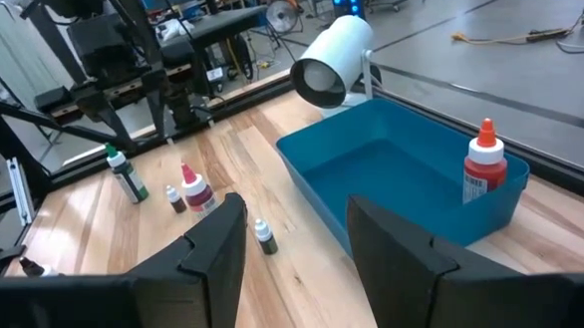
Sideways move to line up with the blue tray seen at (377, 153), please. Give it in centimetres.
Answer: 16.2 centimetres to the right
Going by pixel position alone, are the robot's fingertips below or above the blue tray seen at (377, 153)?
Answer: Below
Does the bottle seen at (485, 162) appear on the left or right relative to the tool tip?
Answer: Right
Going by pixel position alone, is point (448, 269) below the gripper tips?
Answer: Yes
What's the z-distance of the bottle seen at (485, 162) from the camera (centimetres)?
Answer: 30.3 centimetres
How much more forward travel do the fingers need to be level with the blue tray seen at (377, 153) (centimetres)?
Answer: 37.8 centimetres
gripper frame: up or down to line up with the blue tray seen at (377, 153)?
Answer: Down
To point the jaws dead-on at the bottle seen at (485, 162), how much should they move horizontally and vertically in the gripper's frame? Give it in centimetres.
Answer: 19.5 centimetres to the right, 6.1 centimetres down
